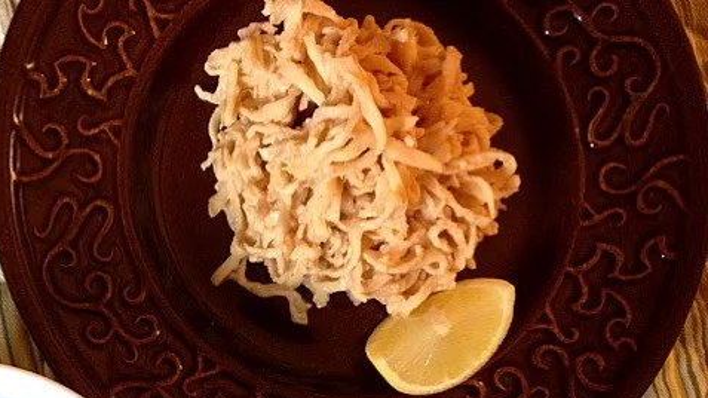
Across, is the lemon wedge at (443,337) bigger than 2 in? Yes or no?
no
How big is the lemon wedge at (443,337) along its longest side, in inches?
2.2 in
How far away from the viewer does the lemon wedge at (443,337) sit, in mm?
500 mm
